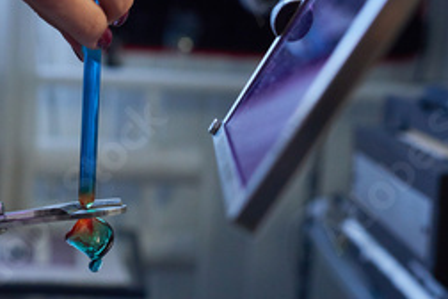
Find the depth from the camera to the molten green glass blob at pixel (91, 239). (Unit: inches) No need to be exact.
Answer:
19 in
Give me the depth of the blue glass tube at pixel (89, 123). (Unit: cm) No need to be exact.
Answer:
48 cm
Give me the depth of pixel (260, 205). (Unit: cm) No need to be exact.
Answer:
38 cm
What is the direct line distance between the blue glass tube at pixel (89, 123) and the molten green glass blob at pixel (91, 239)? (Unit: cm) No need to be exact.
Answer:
4 cm
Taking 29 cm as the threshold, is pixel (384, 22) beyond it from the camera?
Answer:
yes
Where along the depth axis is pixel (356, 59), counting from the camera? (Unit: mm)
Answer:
368 mm
